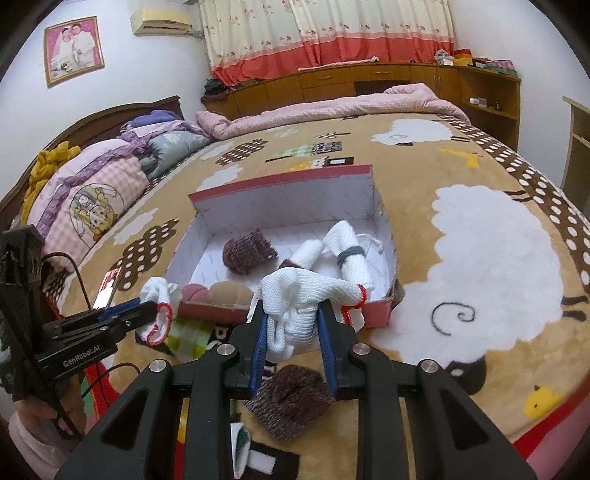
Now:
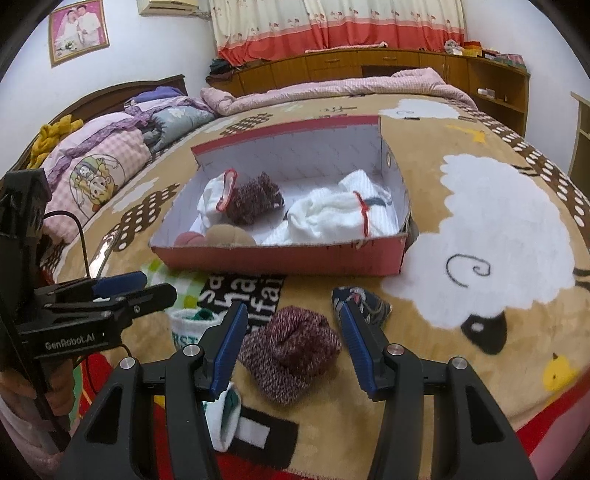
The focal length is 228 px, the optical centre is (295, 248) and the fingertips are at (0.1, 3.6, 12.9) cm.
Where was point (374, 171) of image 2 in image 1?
[367, 216]
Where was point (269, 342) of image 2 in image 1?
[272, 396]
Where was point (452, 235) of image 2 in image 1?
[440, 282]
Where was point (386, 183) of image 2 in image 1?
[378, 230]
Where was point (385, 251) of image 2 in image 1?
[373, 311]
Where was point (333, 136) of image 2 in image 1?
[326, 186]
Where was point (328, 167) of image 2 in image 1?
[322, 214]
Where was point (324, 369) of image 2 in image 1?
[318, 416]
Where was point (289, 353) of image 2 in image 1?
[289, 407]
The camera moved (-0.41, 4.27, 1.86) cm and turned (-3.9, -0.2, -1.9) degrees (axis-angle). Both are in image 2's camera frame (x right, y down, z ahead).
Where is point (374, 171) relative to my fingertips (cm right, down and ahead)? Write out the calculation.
Match in image 1: (367, 216)
Lens distortion: too large to triangulate
Depth by eye ≈ 28.9 cm
Right of the camera ≈ 10.9 cm
Down from the camera ≈ -10.6 cm
Offset = (right, down, depth) - fingertips = (10.9, -10.6, 28.9) - (0.1, 3.6, 12.9) = (10.8, -14.2, 16.0) cm
Would closing now pinch that exact spot? no
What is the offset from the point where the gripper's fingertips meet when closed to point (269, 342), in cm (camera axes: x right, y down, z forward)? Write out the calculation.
Match in image 1: (272, 396)
Lens distortion: too large to triangulate
Depth by eye ≈ 12.9 cm
Right of the camera ≈ -1.6 cm
Down from the camera ≈ 5.7 cm
Offset = (right, down, depth) - fingertips = (-1.6, 5.7, 12.9) - (0.1, 3.6, 12.9) = (-1.7, 2.1, 0.0) cm
Would closing now pinch that exact spot? no
